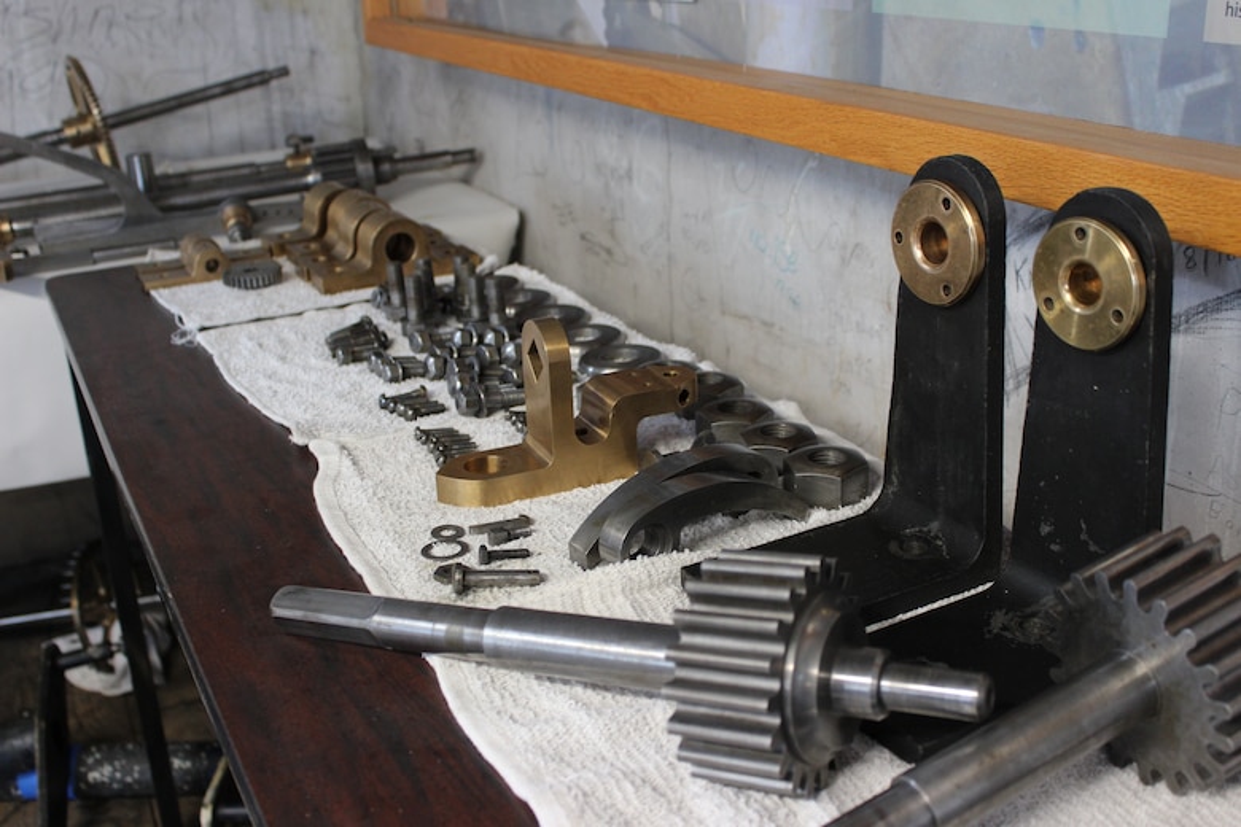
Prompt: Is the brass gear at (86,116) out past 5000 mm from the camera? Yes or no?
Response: no

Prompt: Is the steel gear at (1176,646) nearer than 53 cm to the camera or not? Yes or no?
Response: no

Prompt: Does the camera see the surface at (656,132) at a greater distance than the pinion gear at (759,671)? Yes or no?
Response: yes

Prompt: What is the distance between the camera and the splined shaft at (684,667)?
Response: Close to 1009 mm.

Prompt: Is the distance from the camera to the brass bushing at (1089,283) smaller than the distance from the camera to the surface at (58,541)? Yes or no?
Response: yes

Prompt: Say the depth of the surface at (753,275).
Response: 1704 mm.

